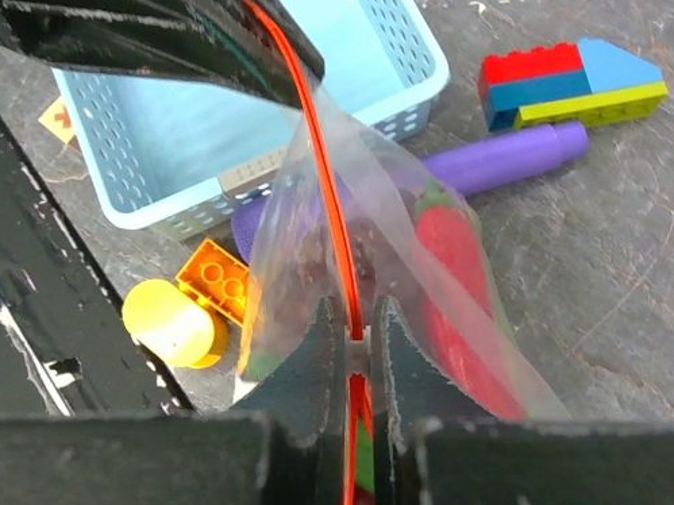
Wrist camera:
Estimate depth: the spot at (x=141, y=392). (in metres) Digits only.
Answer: 0.385
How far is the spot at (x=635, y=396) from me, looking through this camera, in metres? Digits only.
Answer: 0.351
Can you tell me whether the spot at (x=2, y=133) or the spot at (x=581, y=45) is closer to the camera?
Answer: spot at (x=581, y=45)
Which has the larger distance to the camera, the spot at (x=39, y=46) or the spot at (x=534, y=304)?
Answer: spot at (x=534, y=304)
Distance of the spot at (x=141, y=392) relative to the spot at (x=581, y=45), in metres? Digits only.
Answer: 0.366
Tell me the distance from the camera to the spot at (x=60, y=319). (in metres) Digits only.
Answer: 0.402
